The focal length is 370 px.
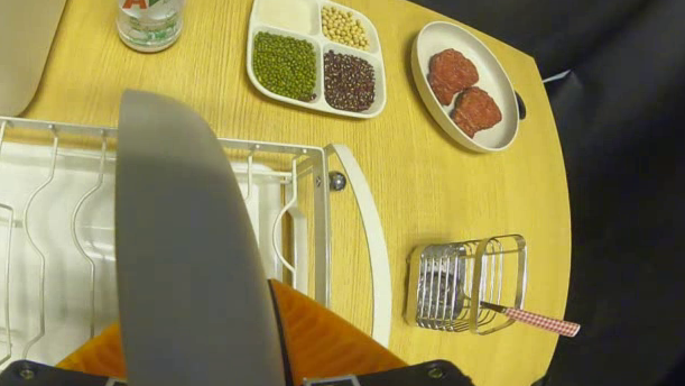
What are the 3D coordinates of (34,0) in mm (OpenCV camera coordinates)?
(-221, -163, 164)

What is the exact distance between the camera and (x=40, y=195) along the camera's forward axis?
0.210 m

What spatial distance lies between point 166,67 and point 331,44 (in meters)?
0.179

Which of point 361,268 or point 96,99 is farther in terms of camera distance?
point 361,268

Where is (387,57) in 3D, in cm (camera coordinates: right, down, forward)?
(6.4, -18.7, 43.0)

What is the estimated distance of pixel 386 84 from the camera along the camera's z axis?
41.6 centimetres

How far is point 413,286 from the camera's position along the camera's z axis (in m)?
0.358

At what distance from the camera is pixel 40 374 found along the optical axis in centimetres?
5.6

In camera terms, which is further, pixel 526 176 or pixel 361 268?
pixel 526 176

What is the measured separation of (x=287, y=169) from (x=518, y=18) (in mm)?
671

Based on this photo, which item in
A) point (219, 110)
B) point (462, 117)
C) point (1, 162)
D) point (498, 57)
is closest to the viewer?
point (1, 162)

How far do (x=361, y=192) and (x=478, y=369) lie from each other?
386 mm

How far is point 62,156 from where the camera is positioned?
0.726 ft

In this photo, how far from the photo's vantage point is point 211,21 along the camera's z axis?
1.055 ft

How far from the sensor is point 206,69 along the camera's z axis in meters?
0.309

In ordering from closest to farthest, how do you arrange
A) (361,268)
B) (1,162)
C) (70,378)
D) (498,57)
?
(70,378) < (1,162) < (361,268) < (498,57)

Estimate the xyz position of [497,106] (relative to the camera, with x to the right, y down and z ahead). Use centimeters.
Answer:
(23.5, -13.2, 49.6)

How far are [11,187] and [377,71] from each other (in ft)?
1.269

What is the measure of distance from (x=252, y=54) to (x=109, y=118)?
154 mm

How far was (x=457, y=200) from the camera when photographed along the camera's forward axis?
1.421 feet

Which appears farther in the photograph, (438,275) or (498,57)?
(498,57)

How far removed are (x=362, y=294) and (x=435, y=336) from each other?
12.5 centimetres

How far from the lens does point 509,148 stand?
1.691 feet
